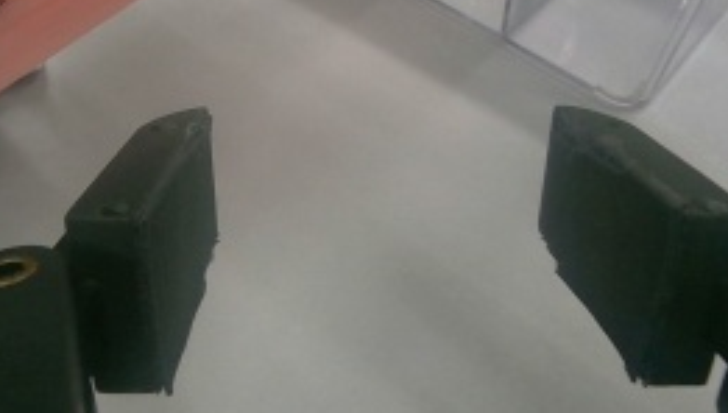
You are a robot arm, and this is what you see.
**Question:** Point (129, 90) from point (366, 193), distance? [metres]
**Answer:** 0.083 m

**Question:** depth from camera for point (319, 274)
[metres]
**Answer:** 0.151 m

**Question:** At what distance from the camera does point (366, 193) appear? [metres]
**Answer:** 0.160 m

